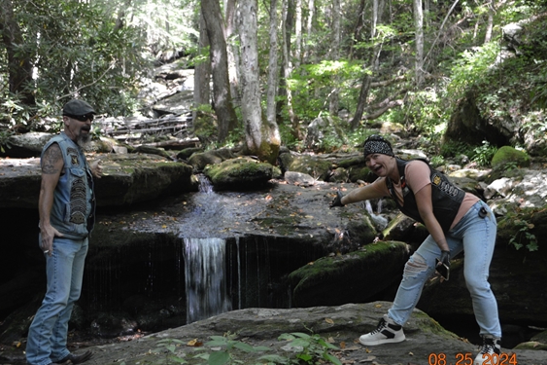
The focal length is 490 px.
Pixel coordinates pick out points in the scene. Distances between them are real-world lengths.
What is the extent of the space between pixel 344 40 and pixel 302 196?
18.2 m

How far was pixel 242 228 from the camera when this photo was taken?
30.6 ft

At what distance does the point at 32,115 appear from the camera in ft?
36.1

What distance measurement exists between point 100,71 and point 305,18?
19418mm

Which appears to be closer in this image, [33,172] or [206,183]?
[33,172]

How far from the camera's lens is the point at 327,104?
25282mm

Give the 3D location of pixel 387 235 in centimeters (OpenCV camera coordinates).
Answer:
(216, 100, 932)

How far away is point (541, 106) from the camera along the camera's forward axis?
6450 millimetres

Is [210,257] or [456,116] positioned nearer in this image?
[210,257]

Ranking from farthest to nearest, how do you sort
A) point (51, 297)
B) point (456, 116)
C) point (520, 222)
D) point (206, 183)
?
point (456, 116), point (206, 183), point (520, 222), point (51, 297)

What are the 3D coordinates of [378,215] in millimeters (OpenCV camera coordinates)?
(2259, 712, 10569)

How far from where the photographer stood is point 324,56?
2491 cm

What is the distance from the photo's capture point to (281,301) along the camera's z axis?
899cm

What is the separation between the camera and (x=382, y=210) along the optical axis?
11.2 metres

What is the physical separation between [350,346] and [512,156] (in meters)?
9.75

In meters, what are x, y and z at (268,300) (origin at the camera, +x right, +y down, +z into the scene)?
(-0.09, 2.18, 9.05)

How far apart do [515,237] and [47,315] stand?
712 centimetres

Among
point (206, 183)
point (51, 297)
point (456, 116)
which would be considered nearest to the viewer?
point (51, 297)

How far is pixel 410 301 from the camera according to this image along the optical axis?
4.17 metres

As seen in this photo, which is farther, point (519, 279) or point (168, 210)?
point (168, 210)

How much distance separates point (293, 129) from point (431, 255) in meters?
14.8

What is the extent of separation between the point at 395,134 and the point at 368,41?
306 inches

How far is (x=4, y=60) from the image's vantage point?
10.7m
